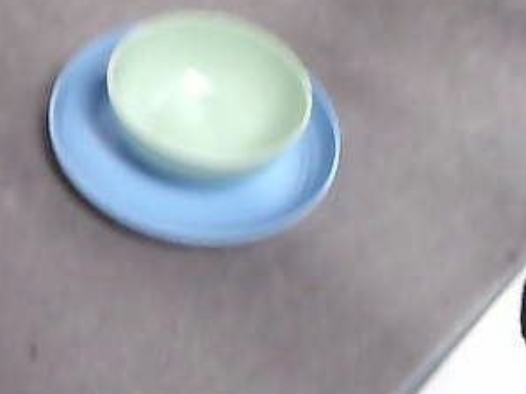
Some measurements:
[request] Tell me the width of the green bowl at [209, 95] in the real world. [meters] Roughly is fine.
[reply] 0.14 m
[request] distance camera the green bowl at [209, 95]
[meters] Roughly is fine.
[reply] 0.59 m
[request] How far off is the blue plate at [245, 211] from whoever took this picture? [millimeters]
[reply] 527 mm
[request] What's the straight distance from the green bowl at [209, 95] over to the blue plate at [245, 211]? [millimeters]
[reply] 100 mm
